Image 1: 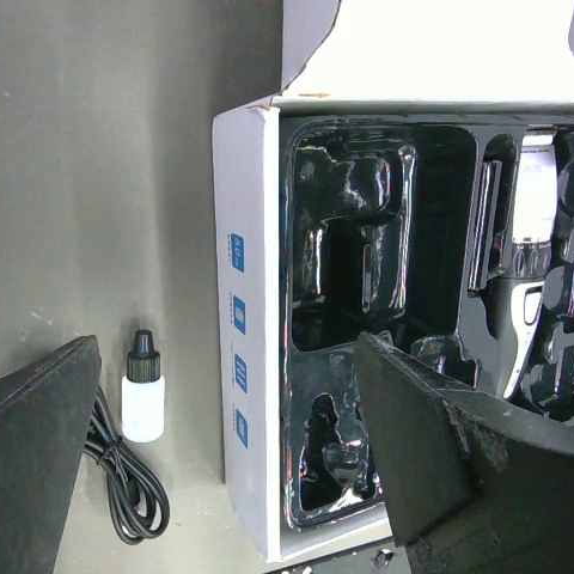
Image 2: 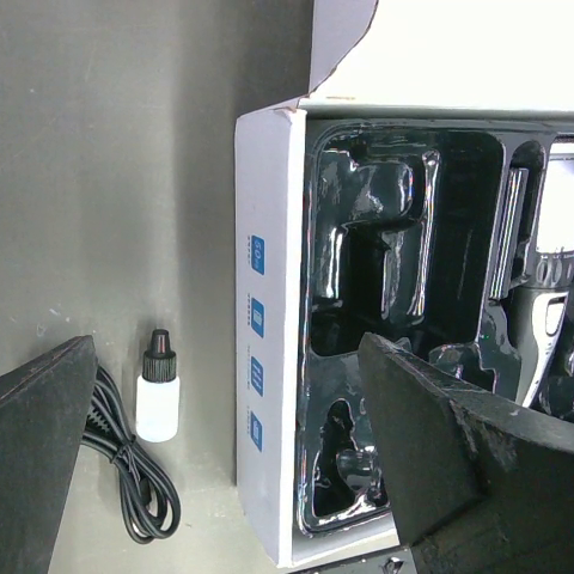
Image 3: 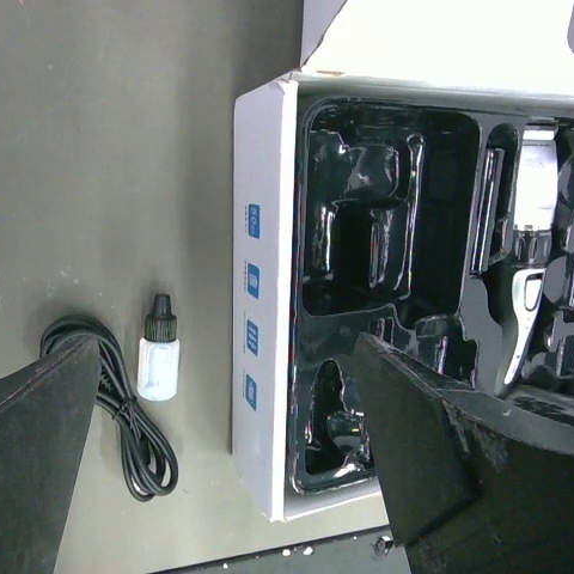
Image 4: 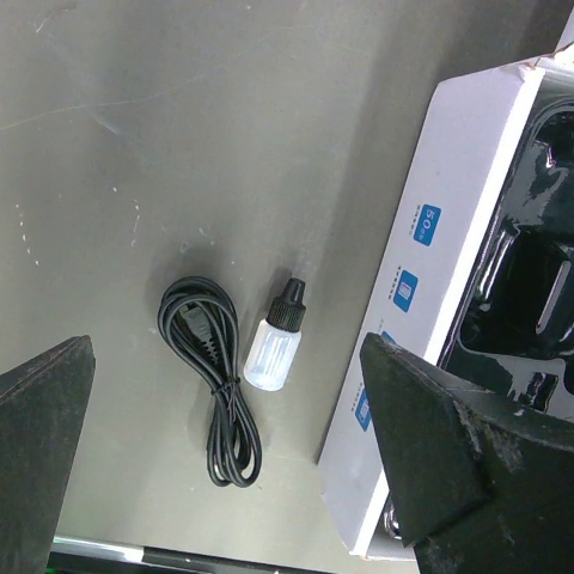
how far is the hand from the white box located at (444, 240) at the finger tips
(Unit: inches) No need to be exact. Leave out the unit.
4
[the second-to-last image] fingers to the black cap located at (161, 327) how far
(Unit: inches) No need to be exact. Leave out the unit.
4
